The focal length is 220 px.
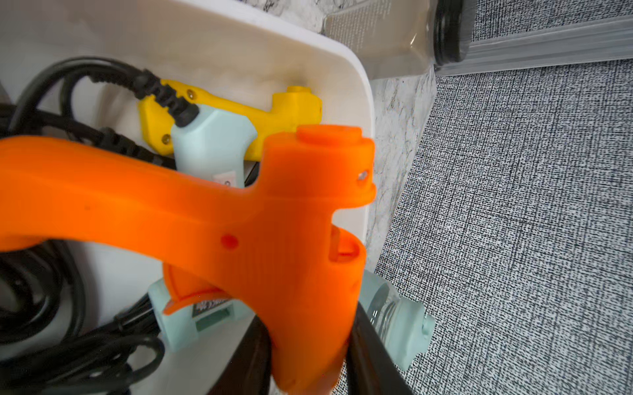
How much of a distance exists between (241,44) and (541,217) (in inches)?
19.22

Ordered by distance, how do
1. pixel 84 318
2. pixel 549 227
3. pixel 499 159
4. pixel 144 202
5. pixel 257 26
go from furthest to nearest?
pixel 499 159
pixel 549 227
pixel 84 318
pixel 257 26
pixel 144 202

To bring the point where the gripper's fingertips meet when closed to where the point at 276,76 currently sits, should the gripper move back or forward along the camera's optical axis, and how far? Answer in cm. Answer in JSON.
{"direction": "forward", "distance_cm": 4.1}

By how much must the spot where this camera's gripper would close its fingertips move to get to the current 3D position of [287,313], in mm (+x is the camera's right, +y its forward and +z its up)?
(-6, -35, 20)

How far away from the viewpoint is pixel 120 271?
114mm

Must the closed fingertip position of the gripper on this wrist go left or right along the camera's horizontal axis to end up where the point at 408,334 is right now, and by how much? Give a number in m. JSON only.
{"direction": "right", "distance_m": 0.106}

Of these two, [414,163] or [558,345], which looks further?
[414,163]

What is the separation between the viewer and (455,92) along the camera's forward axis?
0.482 meters

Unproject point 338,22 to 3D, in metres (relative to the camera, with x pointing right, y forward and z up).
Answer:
(0.023, 0.171, 0.122)

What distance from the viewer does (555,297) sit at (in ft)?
1.034

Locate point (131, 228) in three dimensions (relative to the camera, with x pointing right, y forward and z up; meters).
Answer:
(-0.049, 0.061, -0.009)

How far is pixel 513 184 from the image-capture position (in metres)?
0.386

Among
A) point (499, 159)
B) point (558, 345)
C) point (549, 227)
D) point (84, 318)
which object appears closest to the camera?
point (84, 318)

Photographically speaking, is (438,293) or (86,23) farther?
(438,293)

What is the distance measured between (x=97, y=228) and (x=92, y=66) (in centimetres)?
5.6

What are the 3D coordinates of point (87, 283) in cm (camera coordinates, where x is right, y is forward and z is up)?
(-10.3, 10.3, -4.0)

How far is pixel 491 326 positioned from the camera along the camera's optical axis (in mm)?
338

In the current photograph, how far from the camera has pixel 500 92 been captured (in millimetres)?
436

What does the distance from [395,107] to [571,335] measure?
0.374 metres

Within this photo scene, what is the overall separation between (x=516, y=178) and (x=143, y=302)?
532 mm

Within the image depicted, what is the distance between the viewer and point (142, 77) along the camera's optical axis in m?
0.084

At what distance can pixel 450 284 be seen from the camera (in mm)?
383

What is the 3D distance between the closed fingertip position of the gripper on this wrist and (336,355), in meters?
0.031

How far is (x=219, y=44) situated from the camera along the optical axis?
0.301 ft

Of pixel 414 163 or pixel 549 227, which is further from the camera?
pixel 414 163

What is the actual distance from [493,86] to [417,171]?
0.710 ft

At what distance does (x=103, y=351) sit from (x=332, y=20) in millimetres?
233
